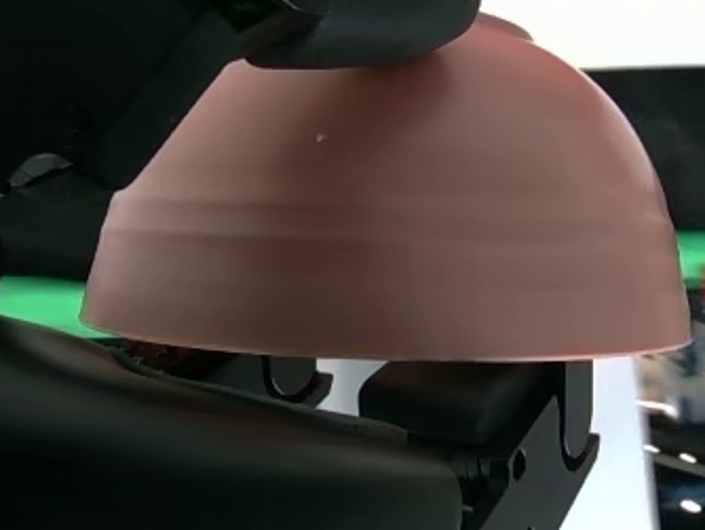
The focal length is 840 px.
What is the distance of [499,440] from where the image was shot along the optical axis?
0.12m

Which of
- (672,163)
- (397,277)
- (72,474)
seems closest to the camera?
(72,474)

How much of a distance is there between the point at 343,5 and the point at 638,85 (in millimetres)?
622

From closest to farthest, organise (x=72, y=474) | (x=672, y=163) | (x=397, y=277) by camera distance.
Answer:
(x=72, y=474) < (x=397, y=277) < (x=672, y=163)

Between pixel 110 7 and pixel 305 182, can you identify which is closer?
pixel 110 7

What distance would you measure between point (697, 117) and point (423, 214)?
631 millimetres

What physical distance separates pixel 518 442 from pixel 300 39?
61mm

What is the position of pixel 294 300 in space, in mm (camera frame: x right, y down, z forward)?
(-7, 5, 113)

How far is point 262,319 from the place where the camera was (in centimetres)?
11.4

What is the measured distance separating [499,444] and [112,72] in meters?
0.07

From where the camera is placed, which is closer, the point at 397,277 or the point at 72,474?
the point at 72,474

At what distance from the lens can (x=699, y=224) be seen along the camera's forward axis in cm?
66.7

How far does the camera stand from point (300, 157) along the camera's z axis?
0.12 meters

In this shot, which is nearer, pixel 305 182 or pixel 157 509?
pixel 157 509

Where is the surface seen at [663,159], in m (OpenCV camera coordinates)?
(0.262, -0.089, 0.673)

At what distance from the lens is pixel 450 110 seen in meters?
0.12

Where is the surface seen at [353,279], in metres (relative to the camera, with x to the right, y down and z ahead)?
(0.000, 0.002, 0.112)

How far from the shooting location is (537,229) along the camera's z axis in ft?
0.38

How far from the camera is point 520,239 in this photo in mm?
115

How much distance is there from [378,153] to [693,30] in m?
0.43

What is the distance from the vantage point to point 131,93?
7.7 cm

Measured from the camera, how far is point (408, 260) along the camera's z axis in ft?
0.37

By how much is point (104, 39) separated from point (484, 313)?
0.194 ft
